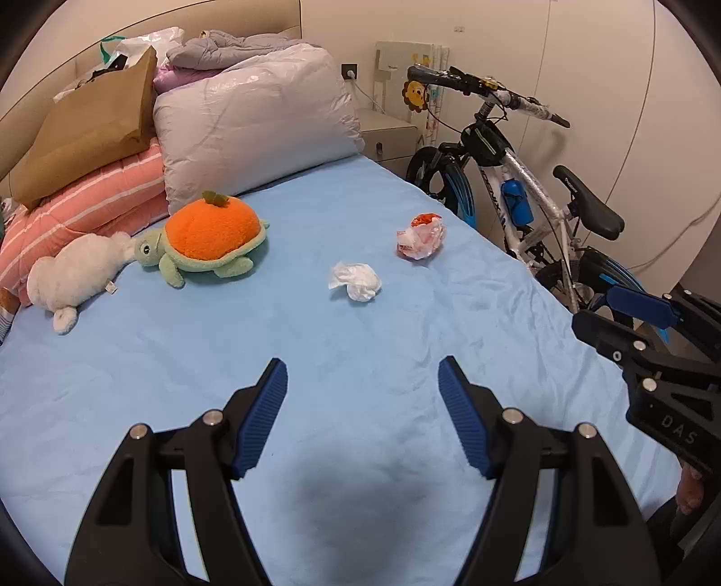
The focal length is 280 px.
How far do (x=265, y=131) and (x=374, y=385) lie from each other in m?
0.50

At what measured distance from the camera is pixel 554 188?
78.5 centimetres

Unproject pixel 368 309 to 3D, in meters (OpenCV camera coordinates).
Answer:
(0.009, 0.024, 0.378)

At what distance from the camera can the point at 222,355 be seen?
0.32m

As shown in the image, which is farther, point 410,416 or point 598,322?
point 410,416

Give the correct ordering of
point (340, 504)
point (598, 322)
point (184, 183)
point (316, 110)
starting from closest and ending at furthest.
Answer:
point (598, 322), point (340, 504), point (184, 183), point (316, 110)

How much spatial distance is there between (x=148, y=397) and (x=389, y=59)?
1477 mm

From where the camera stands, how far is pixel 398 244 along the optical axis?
441 mm

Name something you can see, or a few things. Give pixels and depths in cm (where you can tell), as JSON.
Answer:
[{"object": "brown paper bag", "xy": [90, 131]}, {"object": "pink-and-white crumpled wrapper", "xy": [422, 237], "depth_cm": 41.7}]

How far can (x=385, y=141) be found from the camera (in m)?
1.04

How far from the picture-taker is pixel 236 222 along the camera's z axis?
1.220ft

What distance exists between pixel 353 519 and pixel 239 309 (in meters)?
0.30

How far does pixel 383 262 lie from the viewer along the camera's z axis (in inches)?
17.30

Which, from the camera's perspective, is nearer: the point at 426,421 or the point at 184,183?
the point at 426,421

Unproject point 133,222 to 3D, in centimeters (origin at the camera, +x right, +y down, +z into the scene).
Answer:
(-51.8, -15.7, 45.2)

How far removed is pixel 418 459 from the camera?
25.0 cm

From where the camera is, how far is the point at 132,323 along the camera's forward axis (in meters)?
0.33

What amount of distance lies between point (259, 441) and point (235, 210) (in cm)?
38.2
